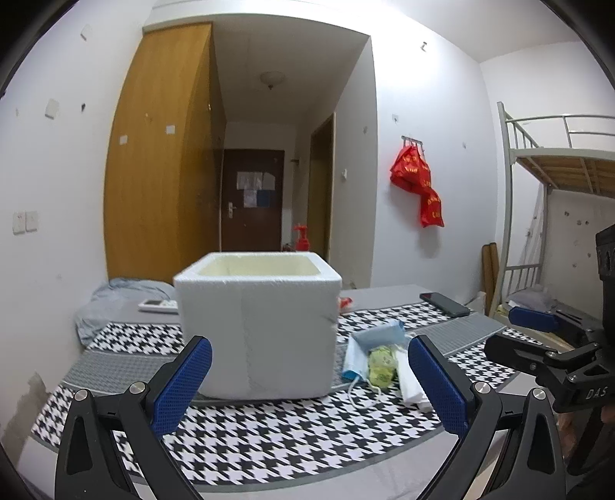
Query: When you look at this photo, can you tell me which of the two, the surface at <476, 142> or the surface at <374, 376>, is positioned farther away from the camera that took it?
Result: Of the surface at <476, 142> and the surface at <374, 376>, the more distant from the viewpoint is the surface at <476, 142>.
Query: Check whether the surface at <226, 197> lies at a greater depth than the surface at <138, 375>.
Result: Yes.
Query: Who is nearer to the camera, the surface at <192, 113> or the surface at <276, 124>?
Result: Of the surface at <276, 124> and the surface at <192, 113>, the one nearer the lens is the surface at <192, 113>.
